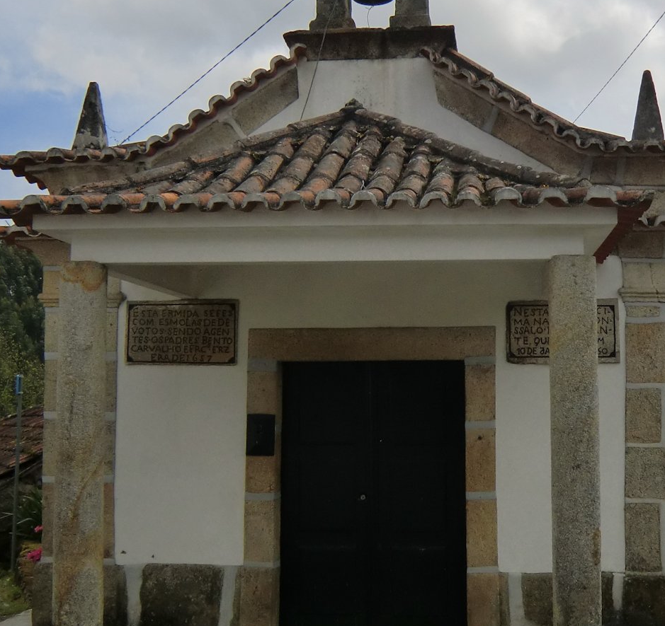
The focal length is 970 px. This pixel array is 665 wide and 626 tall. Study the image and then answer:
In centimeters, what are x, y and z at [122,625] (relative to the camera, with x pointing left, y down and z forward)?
(143, 212, 689)

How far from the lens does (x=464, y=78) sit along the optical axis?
23.5 ft

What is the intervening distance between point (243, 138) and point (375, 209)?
228 centimetres

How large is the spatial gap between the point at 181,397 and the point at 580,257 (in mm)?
3202

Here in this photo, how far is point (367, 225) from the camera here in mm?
4970

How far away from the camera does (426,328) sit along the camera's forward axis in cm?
673

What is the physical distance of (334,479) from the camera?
22.9 feet

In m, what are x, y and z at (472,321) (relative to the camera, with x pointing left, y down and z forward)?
(-0.97, 0.06, 6.69)

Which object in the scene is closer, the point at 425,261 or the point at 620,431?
the point at 425,261

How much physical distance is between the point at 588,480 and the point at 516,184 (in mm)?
1592

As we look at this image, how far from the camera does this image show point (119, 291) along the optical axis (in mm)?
7020

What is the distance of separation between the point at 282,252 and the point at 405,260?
2.16ft

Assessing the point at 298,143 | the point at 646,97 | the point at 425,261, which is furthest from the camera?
the point at 646,97

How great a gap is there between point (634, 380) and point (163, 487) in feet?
11.0

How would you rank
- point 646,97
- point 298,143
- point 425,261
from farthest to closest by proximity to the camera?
1. point 646,97
2. point 298,143
3. point 425,261

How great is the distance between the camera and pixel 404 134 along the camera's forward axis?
6.25m

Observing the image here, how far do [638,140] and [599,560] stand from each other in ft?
11.0

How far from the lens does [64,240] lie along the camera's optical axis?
5417 mm

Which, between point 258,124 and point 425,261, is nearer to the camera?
point 425,261

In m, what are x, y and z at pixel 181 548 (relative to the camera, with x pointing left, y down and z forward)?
(1.03, 1.61, 6.88)

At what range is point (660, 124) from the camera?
23.9ft

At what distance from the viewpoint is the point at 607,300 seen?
262 inches
